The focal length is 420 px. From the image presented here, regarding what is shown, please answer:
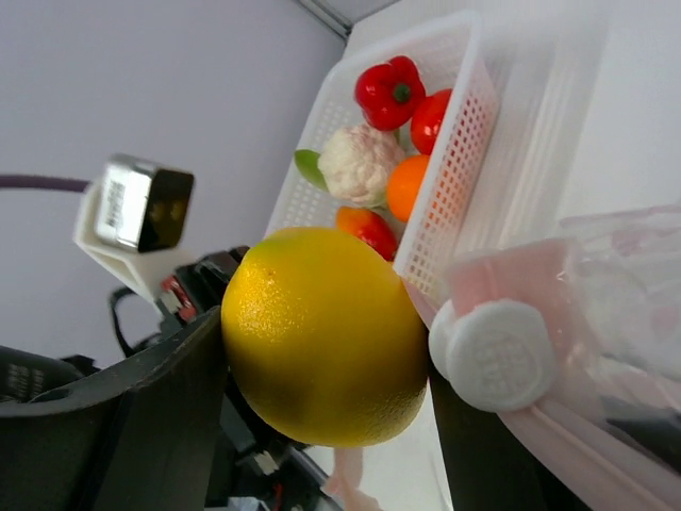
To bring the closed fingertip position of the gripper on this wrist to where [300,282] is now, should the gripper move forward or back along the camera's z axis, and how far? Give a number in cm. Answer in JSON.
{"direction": "back", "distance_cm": 3.5}

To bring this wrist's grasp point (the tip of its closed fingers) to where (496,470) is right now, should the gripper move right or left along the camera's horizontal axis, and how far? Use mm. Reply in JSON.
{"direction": "right", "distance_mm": 35}

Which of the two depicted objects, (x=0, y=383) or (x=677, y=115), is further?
(x=677, y=115)

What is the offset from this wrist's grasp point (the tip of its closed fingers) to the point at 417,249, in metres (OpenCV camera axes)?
(0.072, -0.028, 0.220)

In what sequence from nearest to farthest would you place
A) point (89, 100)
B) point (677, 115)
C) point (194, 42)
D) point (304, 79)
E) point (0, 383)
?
point (0, 383) < point (677, 115) < point (89, 100) < point (194, 42) < point (304, 79)

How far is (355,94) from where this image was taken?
474 millimetres

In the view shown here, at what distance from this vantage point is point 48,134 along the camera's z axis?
61.1 centimetres

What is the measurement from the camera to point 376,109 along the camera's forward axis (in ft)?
1.51

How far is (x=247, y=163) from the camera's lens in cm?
79.3

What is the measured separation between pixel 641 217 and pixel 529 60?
227 millimetres

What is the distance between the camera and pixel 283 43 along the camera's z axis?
31.50 inches

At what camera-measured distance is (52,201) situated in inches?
24.63

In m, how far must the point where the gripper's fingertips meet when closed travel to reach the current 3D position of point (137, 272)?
0.09

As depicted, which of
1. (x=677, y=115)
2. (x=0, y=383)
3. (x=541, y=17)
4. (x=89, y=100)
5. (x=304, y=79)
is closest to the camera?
(x=0, y=383)

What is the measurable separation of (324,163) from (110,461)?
487mm

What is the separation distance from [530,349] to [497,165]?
40.2 cm

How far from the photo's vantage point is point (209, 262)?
183 millimetres

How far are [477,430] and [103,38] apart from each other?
2.520 ft

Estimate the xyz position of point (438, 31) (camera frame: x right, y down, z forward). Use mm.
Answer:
(99, -229, 416)

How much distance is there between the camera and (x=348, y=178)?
507mm

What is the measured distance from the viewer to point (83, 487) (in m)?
0.06

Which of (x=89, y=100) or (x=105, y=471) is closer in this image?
(x=105, y=471)

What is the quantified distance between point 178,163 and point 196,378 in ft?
2.27

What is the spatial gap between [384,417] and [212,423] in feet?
0.16

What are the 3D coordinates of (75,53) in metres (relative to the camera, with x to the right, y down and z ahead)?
(-0.397, -0.307, 0.616)

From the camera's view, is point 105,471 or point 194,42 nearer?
point 105,471

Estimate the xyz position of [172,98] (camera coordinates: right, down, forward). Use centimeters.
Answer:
(-28.4, -27.2, 70.1)
